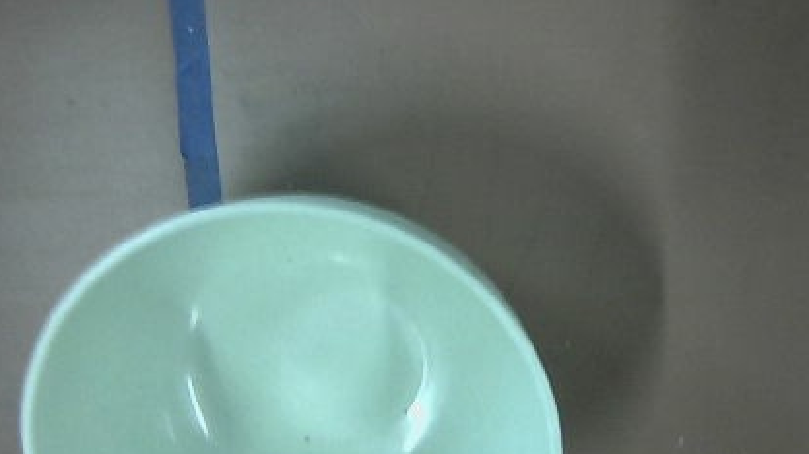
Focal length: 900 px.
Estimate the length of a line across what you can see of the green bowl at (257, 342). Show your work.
Real size ≈ 13.2 cm
Edge pixels: (28, 376), (558, 446)
Apparent size = √((558 - 28)² + (446 - 376)²) = 535 px
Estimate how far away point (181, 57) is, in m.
0.258
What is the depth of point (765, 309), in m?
0.272
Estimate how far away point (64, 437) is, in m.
0.237
